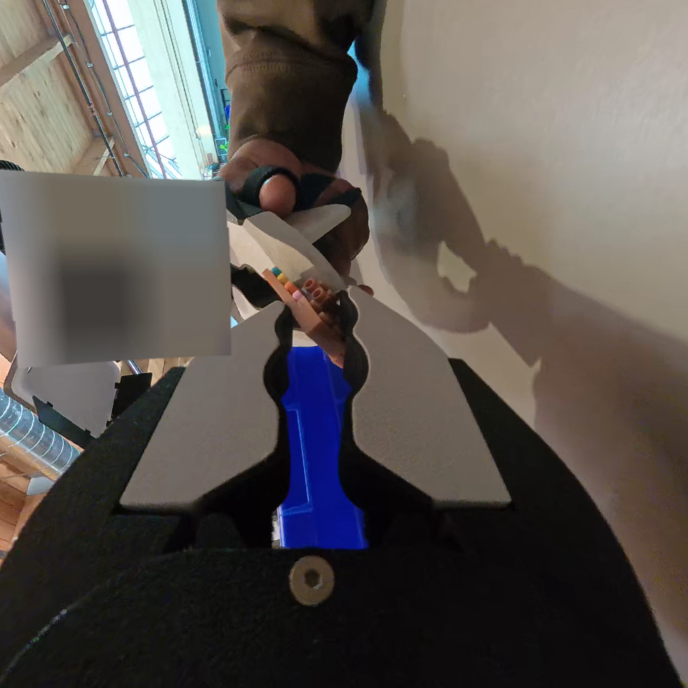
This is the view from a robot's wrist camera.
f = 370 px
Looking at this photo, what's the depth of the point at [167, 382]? Around 3.4 inches
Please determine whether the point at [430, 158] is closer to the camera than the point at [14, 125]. Yep
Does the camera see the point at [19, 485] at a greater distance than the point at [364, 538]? Yep
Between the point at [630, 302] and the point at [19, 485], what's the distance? Around 174.0 inches
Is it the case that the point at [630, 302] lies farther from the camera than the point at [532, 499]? Yep
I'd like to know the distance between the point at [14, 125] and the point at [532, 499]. Around 214.2 inches
